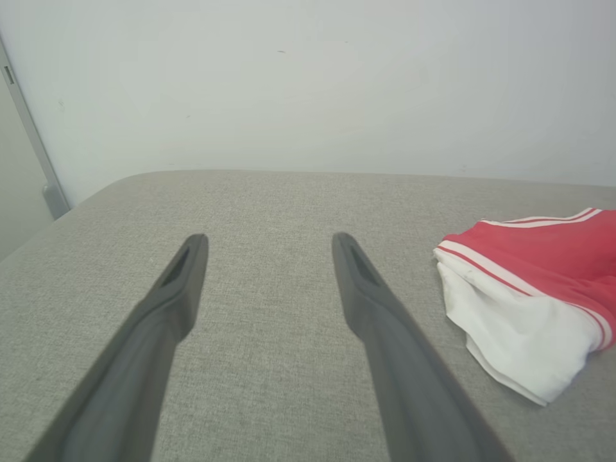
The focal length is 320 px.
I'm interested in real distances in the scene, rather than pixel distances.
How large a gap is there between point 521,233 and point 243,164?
0.551m

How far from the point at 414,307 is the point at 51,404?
10.36 inches

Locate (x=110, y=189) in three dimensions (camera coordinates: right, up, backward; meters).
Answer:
(-0.314, 0.065, -0.464)

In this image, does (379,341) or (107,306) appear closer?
(379,341)

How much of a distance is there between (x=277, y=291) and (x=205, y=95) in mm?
521

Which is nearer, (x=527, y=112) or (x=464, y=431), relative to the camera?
(x=464, y=431)

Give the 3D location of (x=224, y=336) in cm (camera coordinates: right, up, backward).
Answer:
(-6.2, -7.8, -22.7)

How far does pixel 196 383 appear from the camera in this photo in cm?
20.1

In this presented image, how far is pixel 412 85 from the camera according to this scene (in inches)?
23.01

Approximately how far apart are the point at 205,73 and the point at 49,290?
0.497 metres

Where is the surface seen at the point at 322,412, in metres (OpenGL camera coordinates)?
(0.008, -0.109, -0.190)

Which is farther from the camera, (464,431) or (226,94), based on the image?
(226,94)

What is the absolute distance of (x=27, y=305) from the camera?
0.252 meters

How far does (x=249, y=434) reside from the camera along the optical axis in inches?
7.08

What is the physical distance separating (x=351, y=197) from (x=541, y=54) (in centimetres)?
45.4

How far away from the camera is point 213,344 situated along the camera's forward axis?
0.222 meters

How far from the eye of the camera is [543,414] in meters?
0.192

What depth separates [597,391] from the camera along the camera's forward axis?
0.202 meters

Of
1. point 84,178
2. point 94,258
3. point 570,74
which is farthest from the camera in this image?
point 84,178

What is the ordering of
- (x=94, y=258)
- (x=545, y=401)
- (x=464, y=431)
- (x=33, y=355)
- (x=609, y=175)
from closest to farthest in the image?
(x=464, y=431) → (x=545, y=401) → (x=33, y=355) → (x=94, y=258) → (x=609, y=175)

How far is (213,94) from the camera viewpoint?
2.022 feet

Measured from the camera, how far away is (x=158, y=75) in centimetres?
60.1
